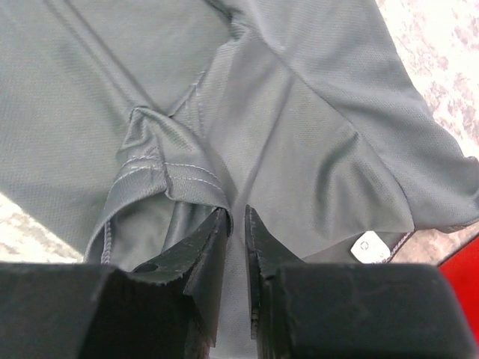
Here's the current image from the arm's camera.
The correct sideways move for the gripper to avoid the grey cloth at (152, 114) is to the right.
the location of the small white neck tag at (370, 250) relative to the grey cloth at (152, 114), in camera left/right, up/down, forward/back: 5.6 inches to the right, 3.4 inches down and 2.6 inches forward
